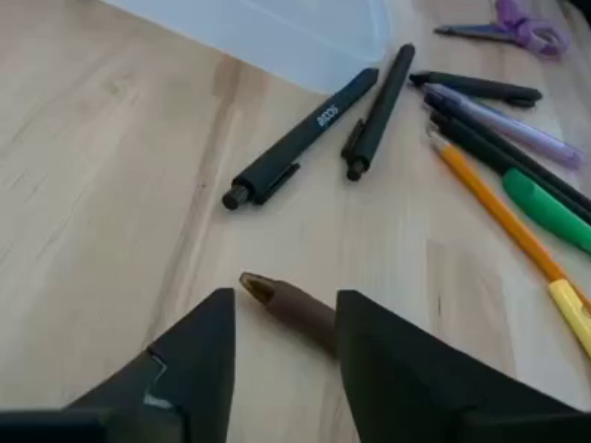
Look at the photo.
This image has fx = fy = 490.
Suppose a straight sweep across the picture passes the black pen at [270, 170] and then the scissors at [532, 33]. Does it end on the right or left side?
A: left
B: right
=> B
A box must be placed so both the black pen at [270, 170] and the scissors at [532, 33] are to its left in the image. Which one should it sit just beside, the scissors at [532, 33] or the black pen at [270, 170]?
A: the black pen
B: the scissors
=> B
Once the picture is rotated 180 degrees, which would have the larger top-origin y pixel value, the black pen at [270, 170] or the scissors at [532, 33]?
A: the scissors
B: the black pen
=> A
